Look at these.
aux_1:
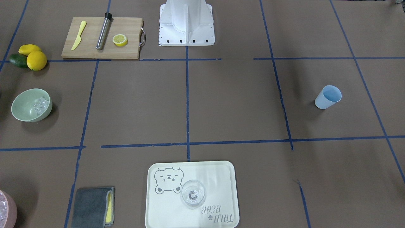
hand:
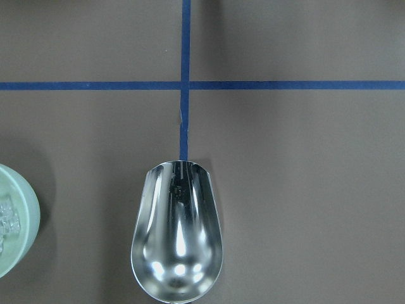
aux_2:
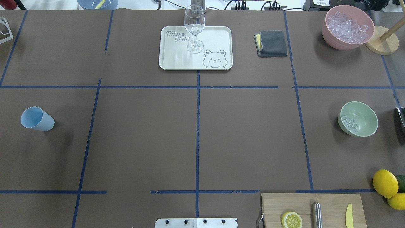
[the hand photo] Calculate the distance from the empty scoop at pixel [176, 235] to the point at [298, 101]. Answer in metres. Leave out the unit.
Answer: 0.206
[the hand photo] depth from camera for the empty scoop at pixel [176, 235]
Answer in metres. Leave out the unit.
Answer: 0.318
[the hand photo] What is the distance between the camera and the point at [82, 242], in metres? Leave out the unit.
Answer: 0.354
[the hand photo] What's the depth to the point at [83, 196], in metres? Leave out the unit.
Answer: 0.355
